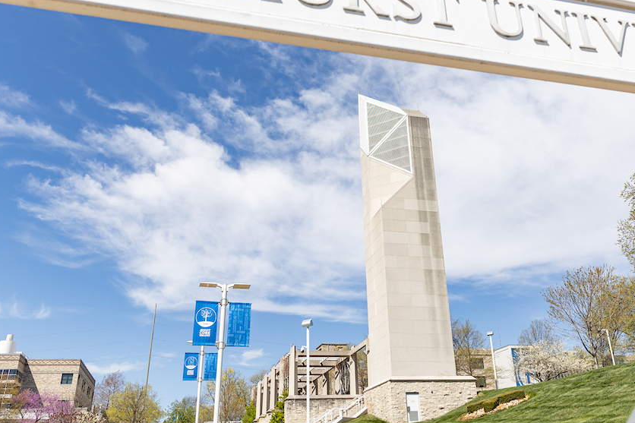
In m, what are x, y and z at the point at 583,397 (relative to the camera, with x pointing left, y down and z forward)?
(-9.49, 6.60, 18.64)

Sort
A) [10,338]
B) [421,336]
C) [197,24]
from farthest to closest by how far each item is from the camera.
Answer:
[10,338] > [421,336] > [197,24]

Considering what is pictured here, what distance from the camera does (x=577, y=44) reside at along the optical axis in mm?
2936

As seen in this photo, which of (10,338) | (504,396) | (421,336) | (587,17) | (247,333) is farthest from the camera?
(10,338)

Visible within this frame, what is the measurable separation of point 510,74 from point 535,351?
51930mm

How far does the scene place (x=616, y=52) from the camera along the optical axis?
2959mm

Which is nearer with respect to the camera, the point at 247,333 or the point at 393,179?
the point at 247,333

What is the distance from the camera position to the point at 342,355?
42826 millimetres

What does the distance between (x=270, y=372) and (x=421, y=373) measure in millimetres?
32431

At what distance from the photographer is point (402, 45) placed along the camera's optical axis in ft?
8.86

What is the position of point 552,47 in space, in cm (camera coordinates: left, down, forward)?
(-136, -94, 290)

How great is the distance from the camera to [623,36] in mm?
3034

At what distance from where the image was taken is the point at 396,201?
1255 inches

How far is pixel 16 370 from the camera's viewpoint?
67.6m

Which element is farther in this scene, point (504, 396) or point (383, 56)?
point (504, 396)

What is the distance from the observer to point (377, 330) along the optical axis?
3119 cm

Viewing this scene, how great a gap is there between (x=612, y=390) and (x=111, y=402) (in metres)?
68.7

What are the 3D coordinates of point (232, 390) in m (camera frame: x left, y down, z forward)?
(11.69, 25.17, 78.32)

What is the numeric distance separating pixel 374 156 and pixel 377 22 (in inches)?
1260

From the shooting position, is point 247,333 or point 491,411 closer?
point 247,333

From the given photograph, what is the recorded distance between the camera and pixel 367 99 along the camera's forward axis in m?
37.1

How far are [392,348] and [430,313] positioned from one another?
2950 millimetres

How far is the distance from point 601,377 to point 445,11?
21246mm
